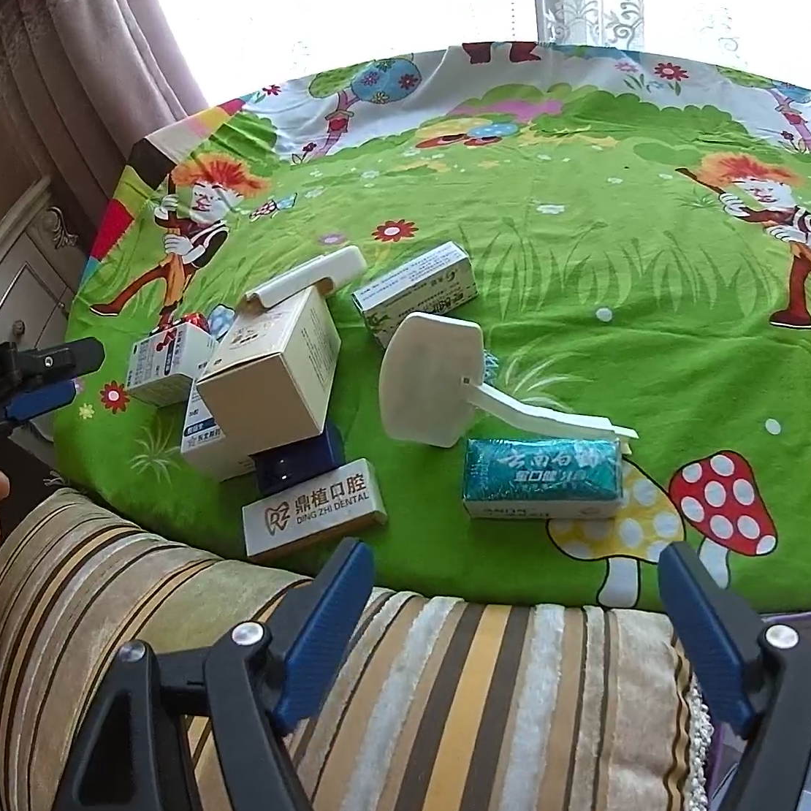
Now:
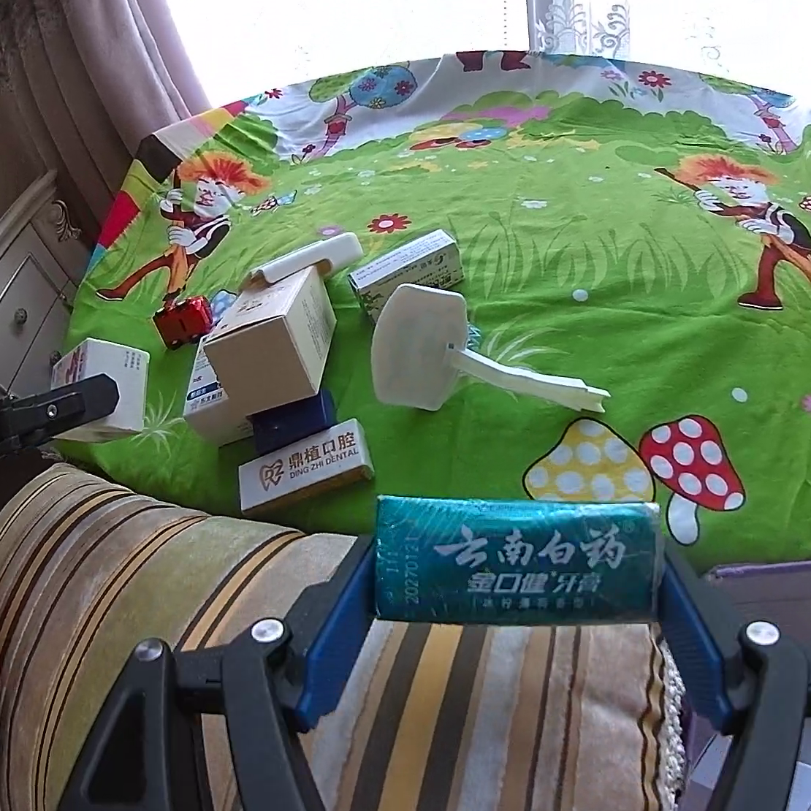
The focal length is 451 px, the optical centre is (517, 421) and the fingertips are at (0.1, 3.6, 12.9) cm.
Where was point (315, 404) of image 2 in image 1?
[321, 443]
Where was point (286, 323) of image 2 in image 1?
[284, 360]
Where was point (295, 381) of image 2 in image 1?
[297, 419]
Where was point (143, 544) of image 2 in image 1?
[149, 594]
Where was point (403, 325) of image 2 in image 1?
[413, 357]
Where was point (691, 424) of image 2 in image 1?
[723, 461]
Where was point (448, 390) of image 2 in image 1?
[463, 425]
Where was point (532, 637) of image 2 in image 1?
[558, 703]
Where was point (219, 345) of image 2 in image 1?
[213, 384]
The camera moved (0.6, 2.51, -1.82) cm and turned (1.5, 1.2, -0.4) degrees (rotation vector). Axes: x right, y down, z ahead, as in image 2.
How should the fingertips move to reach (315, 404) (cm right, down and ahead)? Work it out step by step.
Match in image 1: (321, 443)
Lens distortion: small
Without the rotation = (321, 443) rotated by (-1.5, -1.2, 0.4) degrees = (309, 454)
Disparity in y = 454 - 404 = 50 px
Pixels from centre = 454 - 421 = 33 px
Depth = (focal length * move down - pixels from centre * move ahead) / disparity = (451 * 2.51 - 33 * (-1.82)) / 50 = (1132.01 - (-60.06)) / 50 = 1192.07 / 50 = 23.8 cm
Right of the camera ≈ -11.4 cm
Down from the camera ≈ -1.0 cm
From the fingertips = (right, down, depth) - fingertips = (-11.4, -1.0, 23.8) - (0.1, 3.6, 12.9) = (-11.5, -4.6, 10.9) cm
Would closing now pinch that exact spot? no
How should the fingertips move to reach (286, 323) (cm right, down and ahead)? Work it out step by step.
Match in image 1: (284, 360)
Lens distortion: too large to triangulate
Estimated depth ≈ 19.6 cm
Right of the camera ≈ -11.3 cm
Down from the camera ≈ -4.8 cm
From the fingertips = (right, down, depth) - fingertips = (-11.3, -4.8, 19.6) - (0.1, 3.6, 12.9) = (-11.4, -8.4, 6.7) cm
Would closing now pinch that exact spot? no
